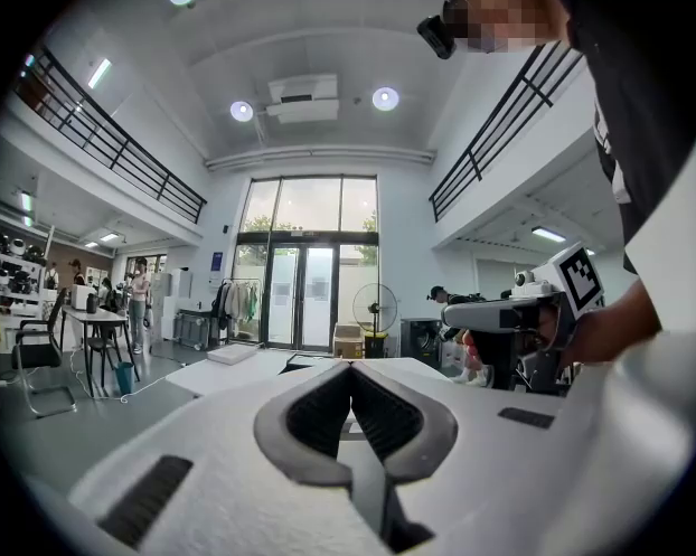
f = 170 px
what is distance of pixel (x=248, y=252) to the camera
(A) 1.95 meters
(B) 7.73 meters
(C) 3.88 meters
C
what is distance of pixel (x=317, y=313) to the camera
(A) 8.15 meters
(B) 3.71 meters
B
what is distance of pixel (x=328, y=161) to the camera
(A) 12.20 meters
(B) 21.29 meters
(C) 6.99 meters
(D) 4.01 meters
D
what is distance of pixel (x=430, y=151) to the camera
(A) 6.82 meters
(B) 3.59 meters
(C) 12.95 meters
B
what is distance of pixel (x=440, y=199) to the camera
(A) 3.49 meters
(B) 6.34 meters
A
